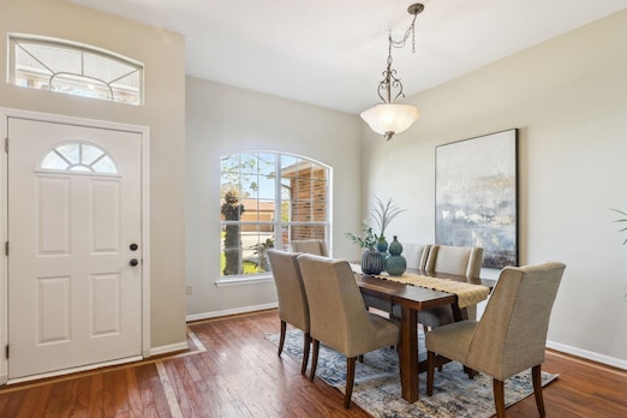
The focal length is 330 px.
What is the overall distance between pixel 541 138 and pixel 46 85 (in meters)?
4.45

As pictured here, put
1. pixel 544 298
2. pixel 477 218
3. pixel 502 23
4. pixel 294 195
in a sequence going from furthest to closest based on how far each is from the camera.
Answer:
1. pixel 294 195
2. pixel 477 218
3. pixel 502 23
4. pixel 544 298

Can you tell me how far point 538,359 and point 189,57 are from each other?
4.09 meters

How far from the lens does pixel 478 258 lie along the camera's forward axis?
9.48ft

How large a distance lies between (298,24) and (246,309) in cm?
337

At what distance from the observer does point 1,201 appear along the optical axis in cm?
249

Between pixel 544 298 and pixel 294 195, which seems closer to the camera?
pixel 544 298

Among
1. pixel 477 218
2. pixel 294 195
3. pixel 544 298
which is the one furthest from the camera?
pixel 294 195

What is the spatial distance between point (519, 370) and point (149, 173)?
3167 mm

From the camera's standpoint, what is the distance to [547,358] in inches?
116

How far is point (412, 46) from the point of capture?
11.1ft

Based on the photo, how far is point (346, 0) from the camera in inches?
106

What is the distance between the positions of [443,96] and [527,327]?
10.7 ft

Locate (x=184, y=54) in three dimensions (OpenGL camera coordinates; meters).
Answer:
(-1.27, 1.51, -3.34)

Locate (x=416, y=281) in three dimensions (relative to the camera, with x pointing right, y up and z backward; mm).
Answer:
(798, -569, -2557)

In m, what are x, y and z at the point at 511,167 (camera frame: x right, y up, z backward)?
(2.08, 0.43, -3.51)

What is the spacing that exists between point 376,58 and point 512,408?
133 inches

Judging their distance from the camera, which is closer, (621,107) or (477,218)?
(621,107)

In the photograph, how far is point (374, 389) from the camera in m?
2.36

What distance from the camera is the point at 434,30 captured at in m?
3.12

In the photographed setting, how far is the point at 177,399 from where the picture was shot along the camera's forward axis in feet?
7.41

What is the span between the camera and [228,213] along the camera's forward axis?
4.44 meters

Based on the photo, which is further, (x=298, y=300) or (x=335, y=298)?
(x=298, y=300)
